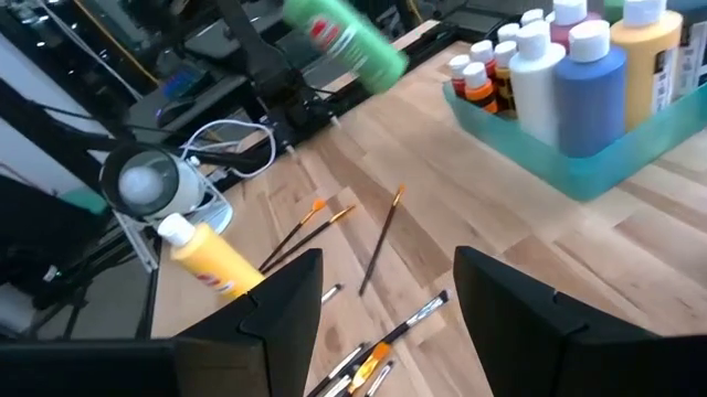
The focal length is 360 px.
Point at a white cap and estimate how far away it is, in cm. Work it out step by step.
Pixel: (590, 34)
Edges: (589, 21), (589, 61)
Span in the image = 61 - 21 = 40 px
Real span ≈ 3.1 cm
Depth = focal length · real span / span in the image = 360 · 3.1 / 40 = 27.9 cm
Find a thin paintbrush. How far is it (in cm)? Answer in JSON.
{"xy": [401, 189], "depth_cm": 50.1}
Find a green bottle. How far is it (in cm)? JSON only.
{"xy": [343, 32], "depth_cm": 24.4}
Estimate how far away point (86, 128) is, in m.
0.610
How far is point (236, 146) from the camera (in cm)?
82.6
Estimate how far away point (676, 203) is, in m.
0.324
